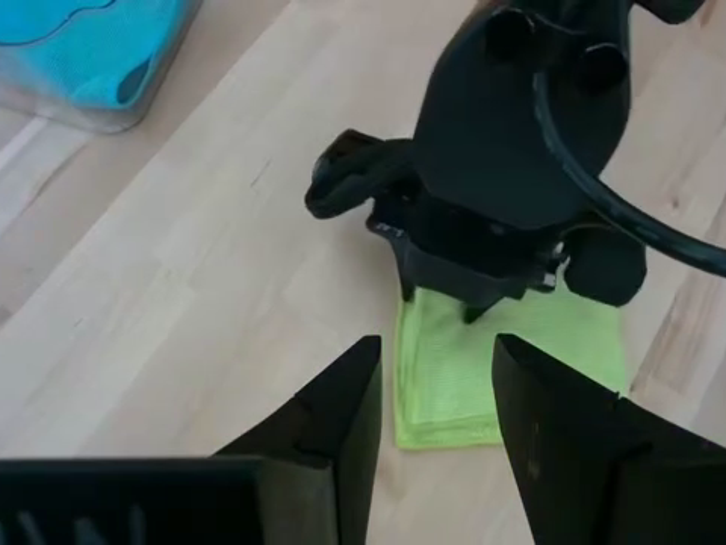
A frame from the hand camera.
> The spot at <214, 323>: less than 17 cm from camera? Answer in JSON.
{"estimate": false}
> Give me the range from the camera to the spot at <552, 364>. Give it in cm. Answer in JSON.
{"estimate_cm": 8.7}
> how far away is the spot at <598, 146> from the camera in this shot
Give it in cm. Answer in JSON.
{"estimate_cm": 15.6}
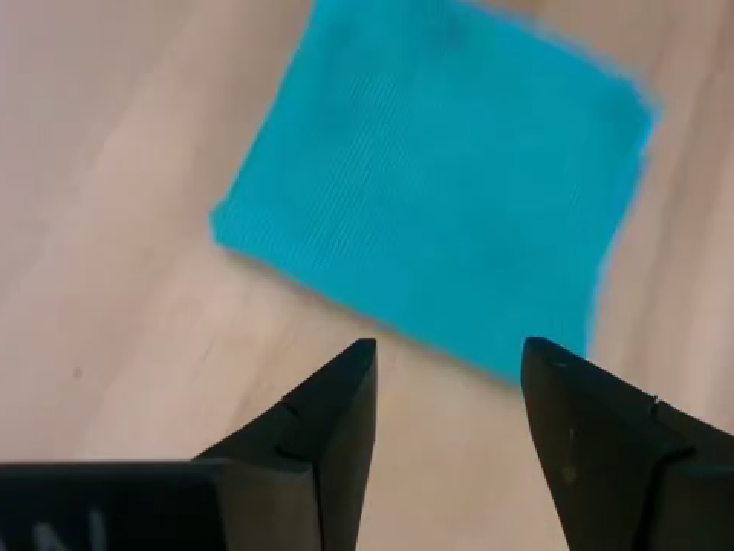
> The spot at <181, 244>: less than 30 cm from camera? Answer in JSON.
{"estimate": true}
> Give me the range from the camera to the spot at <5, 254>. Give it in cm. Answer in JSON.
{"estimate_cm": 19.3}
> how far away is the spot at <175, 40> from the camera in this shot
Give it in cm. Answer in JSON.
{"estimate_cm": 21.9}
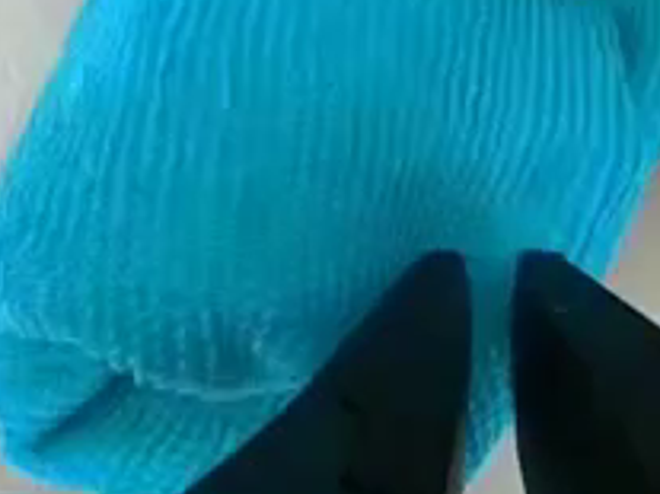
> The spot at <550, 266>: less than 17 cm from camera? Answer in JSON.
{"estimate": true}
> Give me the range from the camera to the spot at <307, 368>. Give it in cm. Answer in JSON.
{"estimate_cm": 10.6}
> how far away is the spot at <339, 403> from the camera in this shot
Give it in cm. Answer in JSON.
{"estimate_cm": 7.4}
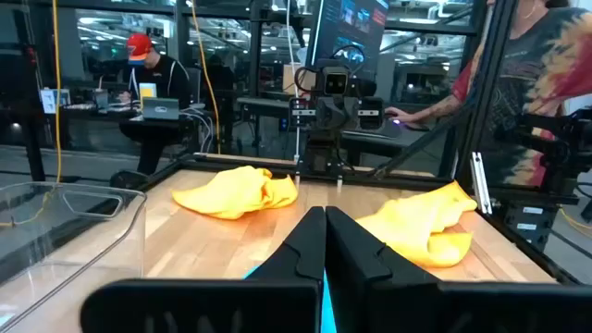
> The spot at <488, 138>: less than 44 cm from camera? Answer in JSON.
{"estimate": false}
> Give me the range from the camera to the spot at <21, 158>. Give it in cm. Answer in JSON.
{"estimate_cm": 281.2}
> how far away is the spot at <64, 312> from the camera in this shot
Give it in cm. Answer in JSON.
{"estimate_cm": 31.6}
